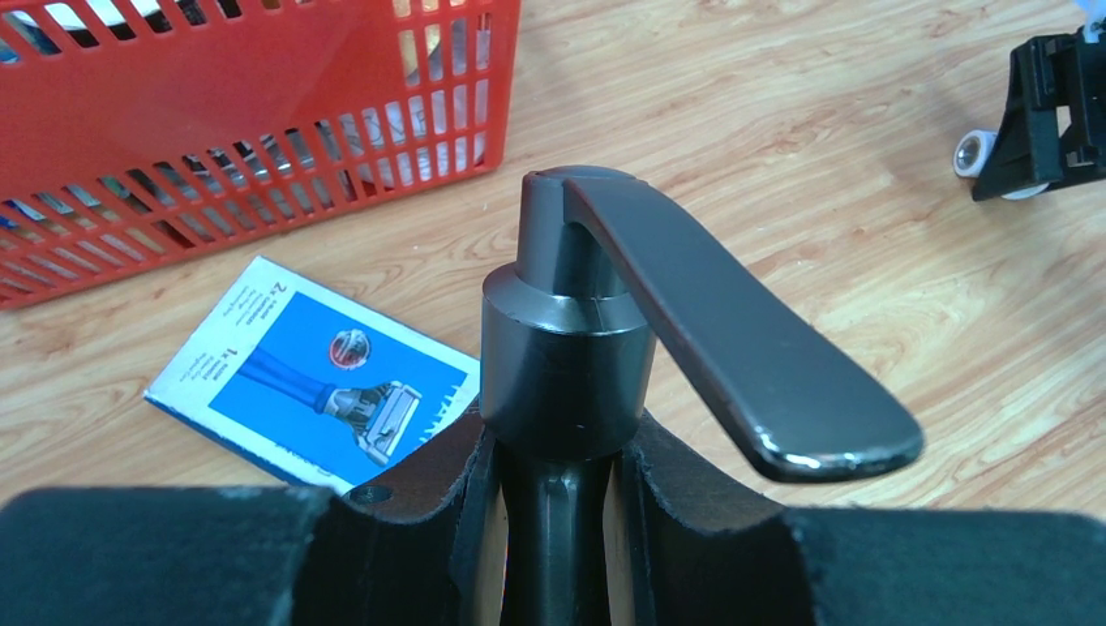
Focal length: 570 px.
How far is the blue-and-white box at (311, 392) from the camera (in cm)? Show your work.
Actual size ~ 11.4 cm
Edges: (273, 472), (354, 302)
Apparent size = sqrt((354 - 273)**2 + (472 - 302)**2) = 188 px
Depth = focal length * actual size / apparent size = 570 * 11.4 / 188 = 34.6 cm
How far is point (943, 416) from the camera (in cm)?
39.1
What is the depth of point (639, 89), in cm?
51.6
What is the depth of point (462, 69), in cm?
34.7
